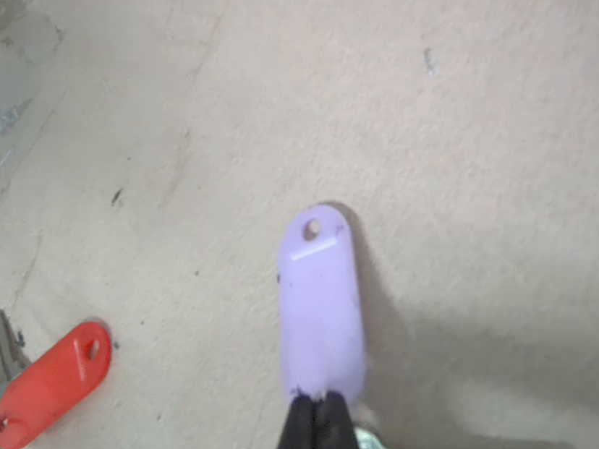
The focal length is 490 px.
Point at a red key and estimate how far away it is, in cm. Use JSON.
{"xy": [71, 367], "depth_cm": 15.5}
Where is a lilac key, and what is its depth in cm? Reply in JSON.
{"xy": [321, 313], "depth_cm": 11.7}
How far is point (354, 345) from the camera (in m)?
0.113
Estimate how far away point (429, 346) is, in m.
0.110
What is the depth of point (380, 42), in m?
0.137
